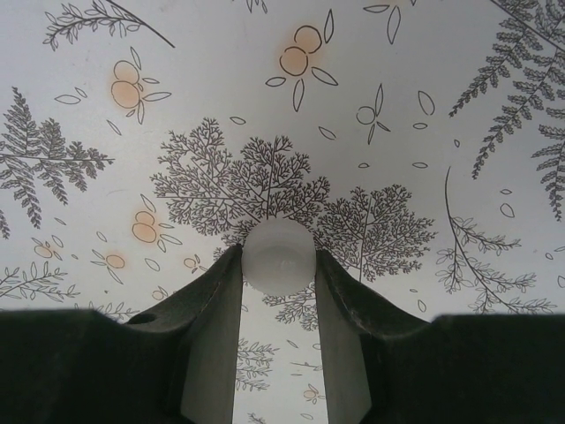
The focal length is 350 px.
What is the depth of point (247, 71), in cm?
11.9
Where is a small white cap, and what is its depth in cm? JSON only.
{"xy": [279, 249], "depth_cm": 13.7}
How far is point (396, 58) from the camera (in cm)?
11.5
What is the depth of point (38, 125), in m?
0.13
